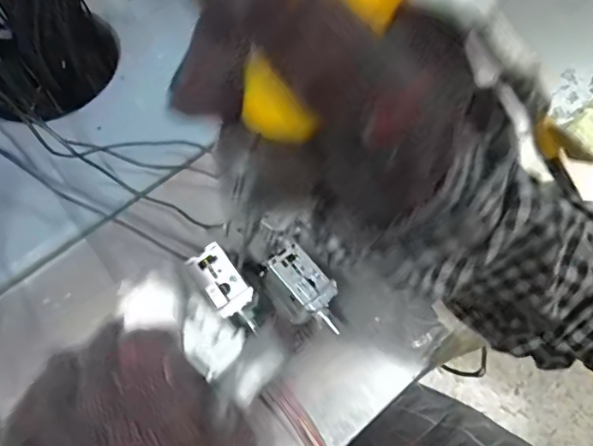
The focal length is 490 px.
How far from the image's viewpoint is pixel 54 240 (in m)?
0.358

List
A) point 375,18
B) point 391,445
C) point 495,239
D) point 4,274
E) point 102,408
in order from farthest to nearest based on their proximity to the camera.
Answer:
point 391,445, point 4,274, point 495,239, point 102,408, point 375,18

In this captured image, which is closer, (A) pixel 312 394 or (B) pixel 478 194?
(B) pixel 478 194

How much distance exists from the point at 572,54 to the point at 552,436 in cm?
101.5

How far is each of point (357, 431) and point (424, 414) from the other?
0.973ft

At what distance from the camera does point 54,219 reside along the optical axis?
14.35 inches

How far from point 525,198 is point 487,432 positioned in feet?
1.296

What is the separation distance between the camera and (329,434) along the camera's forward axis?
0.301 metres

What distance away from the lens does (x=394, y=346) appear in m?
0.318

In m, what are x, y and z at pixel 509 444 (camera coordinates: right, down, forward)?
(0.214, 0.222, 0.487)

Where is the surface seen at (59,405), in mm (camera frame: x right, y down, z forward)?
(-94, 72, 192)

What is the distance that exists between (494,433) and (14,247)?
490mm

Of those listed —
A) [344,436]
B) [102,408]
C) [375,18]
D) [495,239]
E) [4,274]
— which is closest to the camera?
[375,18]

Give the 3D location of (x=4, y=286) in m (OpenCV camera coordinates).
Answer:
(-0.204, 0.044, 0.340)

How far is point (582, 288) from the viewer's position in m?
0.238

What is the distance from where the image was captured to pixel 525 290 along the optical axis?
236mm

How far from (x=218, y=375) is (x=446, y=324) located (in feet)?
0.536

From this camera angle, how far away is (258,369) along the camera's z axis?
0.739 ft

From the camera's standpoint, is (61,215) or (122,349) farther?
(61,215)

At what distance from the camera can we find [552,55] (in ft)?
1.662

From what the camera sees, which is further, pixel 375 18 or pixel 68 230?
pixel 68 230

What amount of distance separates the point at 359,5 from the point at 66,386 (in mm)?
179

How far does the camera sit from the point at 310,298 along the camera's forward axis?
0.871 ft
